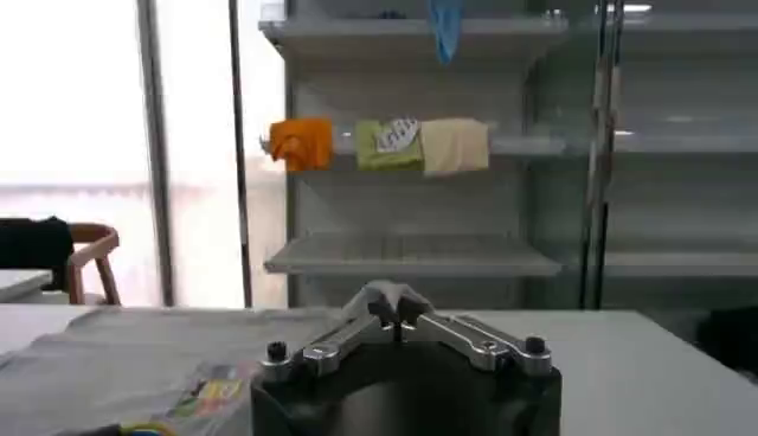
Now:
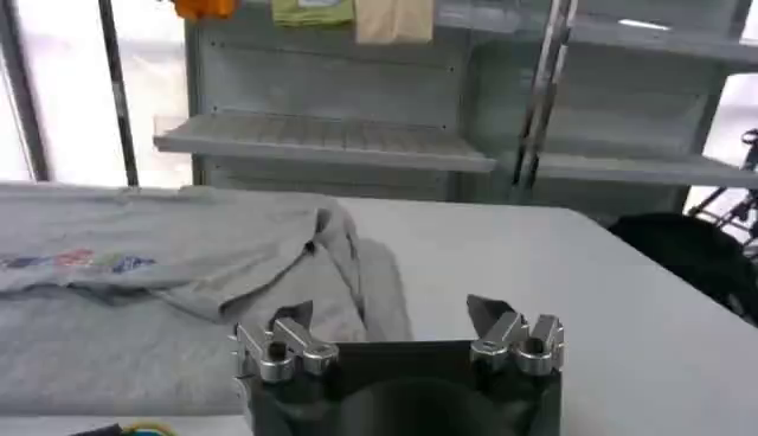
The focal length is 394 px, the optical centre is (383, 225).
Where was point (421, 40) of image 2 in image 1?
[479, 168]
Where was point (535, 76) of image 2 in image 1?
[587, 187]
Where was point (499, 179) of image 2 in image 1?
[567, 281]
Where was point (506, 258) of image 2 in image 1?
[569, 357]
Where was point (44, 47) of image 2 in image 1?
[182, 195]
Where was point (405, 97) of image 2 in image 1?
[470, 211]
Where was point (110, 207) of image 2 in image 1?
[259, 324]
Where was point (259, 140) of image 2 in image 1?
[347, 259]
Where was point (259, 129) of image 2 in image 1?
[346, 249]
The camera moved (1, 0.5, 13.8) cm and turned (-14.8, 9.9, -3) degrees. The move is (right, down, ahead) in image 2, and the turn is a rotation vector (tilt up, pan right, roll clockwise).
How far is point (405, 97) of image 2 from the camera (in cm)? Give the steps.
Same point in image 1: (470, 211)
Lens distortion: small
Corrected for the turn = (470, 211) rotated by (14.8, -9.9, 3) degrees = (406, 110)
Parallax in y = 110 - 97 = 13 px
Pixels from centre = 110 - 225 = -115 px
Depth = (focal length * move down - pixels from centre * move ahead) / parallax = (394 * 0.5 - (-115) * 13.8) / 13 = (197 - (-1587)) / 13 = 1784 / 13 = 137.2 cm
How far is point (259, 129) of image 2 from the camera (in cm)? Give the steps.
Same point in image 1: (346, 249)
Lens distortion: small
Corrected for the turn = (346, 249) rotated by (14.8, -9.9, 3) degrees = (275, 141)
Parallax in x = 275 - 259 = 16 px
Pixels from centre = 275 - 383 = -108 px
Depth = (focal length * move right - pixels from centre * move ahead) / parallax = (394 * 1 - (-108) * 13.8) / 16 = (394 - (-1490.4)) / 16 = 1884.4 / 16 = 117.8 cm
